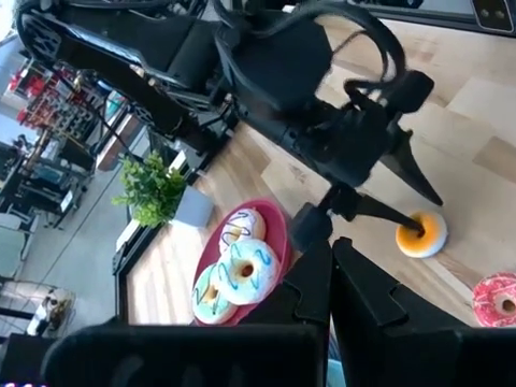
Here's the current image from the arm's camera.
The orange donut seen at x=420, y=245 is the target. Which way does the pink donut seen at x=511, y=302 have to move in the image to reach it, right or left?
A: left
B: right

A

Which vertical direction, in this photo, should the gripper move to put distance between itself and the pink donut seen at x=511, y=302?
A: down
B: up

B

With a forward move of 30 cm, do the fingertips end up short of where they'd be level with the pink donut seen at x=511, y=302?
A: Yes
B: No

B

